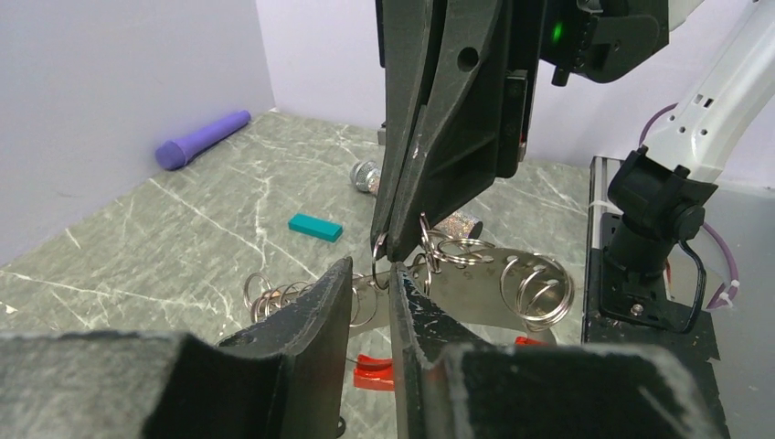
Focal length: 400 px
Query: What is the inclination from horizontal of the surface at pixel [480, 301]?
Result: 75 degrees
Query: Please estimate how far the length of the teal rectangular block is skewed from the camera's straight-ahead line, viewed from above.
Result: 65 degrees
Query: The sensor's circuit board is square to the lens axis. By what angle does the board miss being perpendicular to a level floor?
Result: 38 degrees
